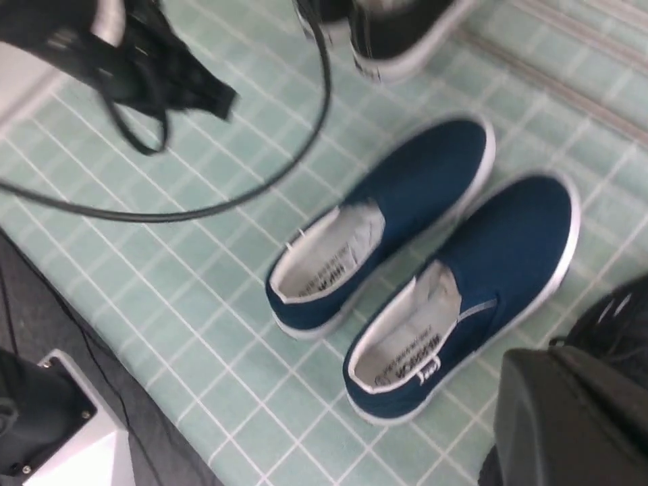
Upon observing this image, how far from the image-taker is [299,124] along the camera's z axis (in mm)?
689

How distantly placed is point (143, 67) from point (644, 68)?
0.516 meters

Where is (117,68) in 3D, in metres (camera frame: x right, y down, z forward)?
(-0.117, -0.099, 0.346)

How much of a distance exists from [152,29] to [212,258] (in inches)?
12.31

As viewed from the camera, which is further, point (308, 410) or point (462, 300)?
point (308, 410)

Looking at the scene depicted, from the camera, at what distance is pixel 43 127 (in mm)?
772

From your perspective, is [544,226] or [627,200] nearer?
[544,226]

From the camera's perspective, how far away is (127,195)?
0.699 meters

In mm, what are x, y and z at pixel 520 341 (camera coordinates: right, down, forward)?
(172, 86, 544)

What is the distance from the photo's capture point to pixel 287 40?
74.3cm

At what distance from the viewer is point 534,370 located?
0.100 m

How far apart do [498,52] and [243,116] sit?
290mm

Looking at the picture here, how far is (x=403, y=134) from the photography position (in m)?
0.657

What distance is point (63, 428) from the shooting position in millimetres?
574

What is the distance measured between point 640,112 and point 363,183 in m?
0.289

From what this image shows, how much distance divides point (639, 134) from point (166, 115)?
45.9cm

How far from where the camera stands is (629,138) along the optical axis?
60.8 centimetres

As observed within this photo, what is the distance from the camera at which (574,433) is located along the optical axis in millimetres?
88

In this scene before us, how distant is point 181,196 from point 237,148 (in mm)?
83

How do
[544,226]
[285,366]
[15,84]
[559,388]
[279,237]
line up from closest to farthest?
[559,388]
[544,226]
[285,366]
[279,237]
[15,84]

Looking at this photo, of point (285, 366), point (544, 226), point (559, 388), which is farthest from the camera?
point (285, 366)

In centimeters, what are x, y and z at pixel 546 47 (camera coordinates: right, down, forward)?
(23.7, -20.8, 67.0)
